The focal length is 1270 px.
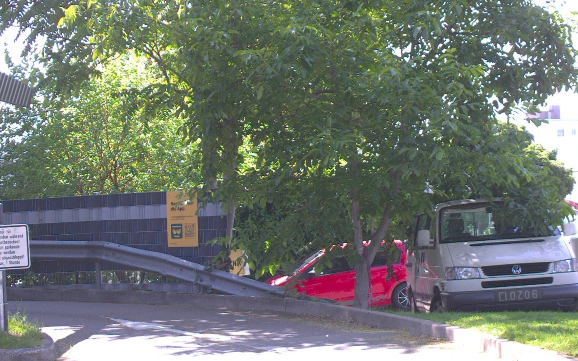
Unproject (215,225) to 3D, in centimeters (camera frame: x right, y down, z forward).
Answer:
(-109, 68, 1901)

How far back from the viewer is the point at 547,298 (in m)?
15.9

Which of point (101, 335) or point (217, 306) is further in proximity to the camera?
point (217, 306)

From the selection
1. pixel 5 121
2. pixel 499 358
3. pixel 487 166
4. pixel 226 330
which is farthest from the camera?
pixel 5 121

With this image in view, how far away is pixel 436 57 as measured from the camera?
17592mm

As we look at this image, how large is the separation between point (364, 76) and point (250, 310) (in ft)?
13.2

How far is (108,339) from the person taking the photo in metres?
14.6

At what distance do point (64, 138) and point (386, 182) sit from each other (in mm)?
12269

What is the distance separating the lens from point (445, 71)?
18.7 metres

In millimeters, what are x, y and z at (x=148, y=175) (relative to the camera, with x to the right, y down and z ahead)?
(-2737, -90, 24785)

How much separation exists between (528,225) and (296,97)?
3.54 meters

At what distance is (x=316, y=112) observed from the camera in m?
17.4

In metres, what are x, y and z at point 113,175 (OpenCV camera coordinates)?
(-3.65, -0.10, 26.49)

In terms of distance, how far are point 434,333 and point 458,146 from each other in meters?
4.88

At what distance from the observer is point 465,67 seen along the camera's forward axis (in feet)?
60.2

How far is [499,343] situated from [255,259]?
10276mm

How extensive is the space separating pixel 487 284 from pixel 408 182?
6.16ft

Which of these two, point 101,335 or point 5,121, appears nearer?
point 101,335

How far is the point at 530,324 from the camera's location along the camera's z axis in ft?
42.8

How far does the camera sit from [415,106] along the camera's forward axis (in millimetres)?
15596

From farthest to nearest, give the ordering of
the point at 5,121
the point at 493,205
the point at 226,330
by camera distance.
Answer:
the point at 5,121
the point at 493,205
the point at 226,330

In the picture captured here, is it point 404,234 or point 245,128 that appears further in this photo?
point 404,234

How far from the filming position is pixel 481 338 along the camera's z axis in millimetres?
12092
